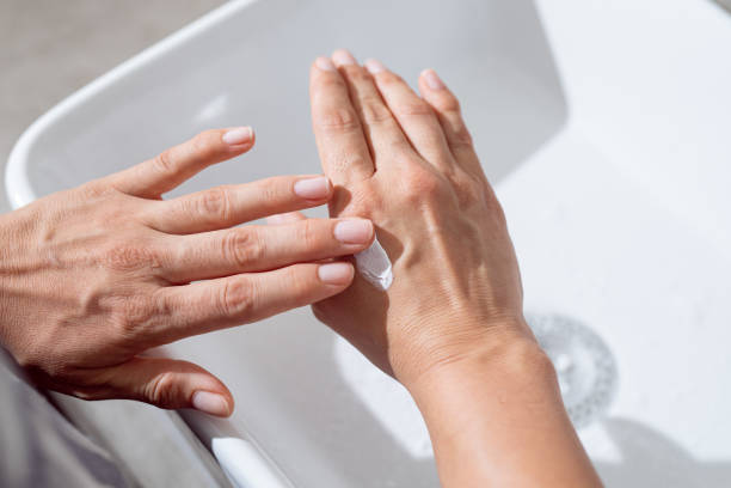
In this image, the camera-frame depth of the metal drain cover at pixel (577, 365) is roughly 22 in.
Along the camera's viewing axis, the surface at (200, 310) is 17 in out.
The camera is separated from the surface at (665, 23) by 22 in.
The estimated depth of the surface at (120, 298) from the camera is 17 in.
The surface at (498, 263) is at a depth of 18 in.
